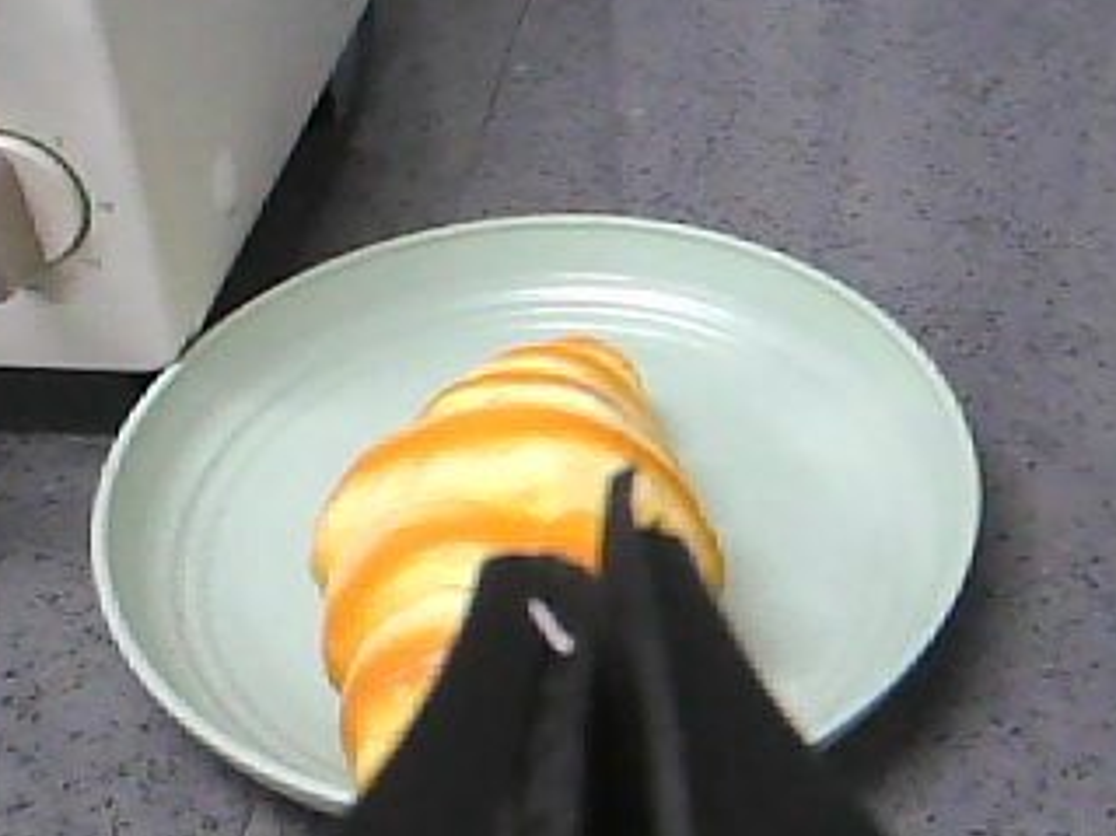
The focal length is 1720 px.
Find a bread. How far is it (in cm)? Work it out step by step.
Pixel: (509, 459)
Edges: (327, 627), (666, 439)
Apparent size = √((666 - 327)² + (627 - 439)²) = 388 px
True size ≈ 7.6 cm
Distance from the camera = focal length · true size / apparent size = 1720 · 7.6 / 388 = 33.7 cm
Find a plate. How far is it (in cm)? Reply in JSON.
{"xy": [820, 431], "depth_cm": 41.7}
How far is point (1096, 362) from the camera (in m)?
0.45
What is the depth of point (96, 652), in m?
0.38
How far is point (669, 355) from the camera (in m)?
0.45
